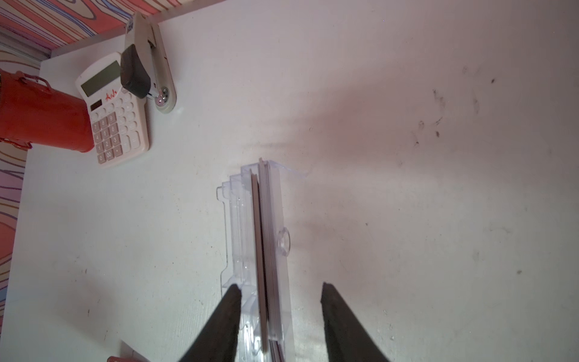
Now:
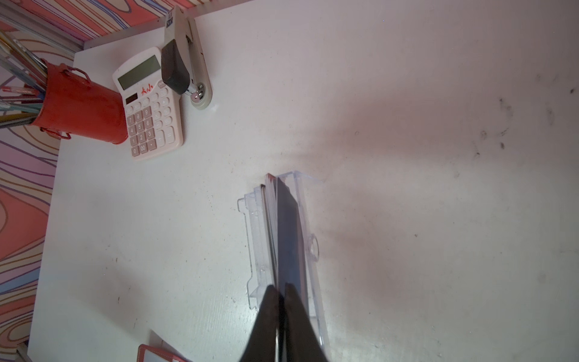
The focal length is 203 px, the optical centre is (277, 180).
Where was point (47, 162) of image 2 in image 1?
[13, 175]
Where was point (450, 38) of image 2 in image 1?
[389, 36]
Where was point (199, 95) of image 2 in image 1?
[163, 99]
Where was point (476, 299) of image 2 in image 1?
[421, 280]
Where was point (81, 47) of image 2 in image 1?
[48, 55]
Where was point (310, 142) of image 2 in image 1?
[269, 140]
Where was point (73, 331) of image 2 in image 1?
[43, 350]
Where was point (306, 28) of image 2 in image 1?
[262, 30]
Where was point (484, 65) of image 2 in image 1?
[419, 60]
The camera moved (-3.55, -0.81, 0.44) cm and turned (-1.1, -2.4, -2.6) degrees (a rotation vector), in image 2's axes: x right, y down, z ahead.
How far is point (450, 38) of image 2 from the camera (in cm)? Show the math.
In image 1: (389, 36)
Lens distortion: small, but non-square pixels can throw off triangulation
Estimated depth ≈ 18.8 cm
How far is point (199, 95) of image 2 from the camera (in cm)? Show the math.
In image 1: (163, 99)
Lens distortion: small
Without the rotation = (163, 99) rotated by (1.1, 2.4, 2.6) degrees = (177, 91)
Disparity in x = 177 - 199 = -22 px
Pixels from centre = 177 - 277 = -100 px
Depth = (focal length × move right - pixels from centre × move ahead) / disparity = (203 × (-3.55) - (-100) × 0.44) / (-22) = (-720.65 - (-44)) / (-22) = -676.65 / (-22) = 30.8 cm
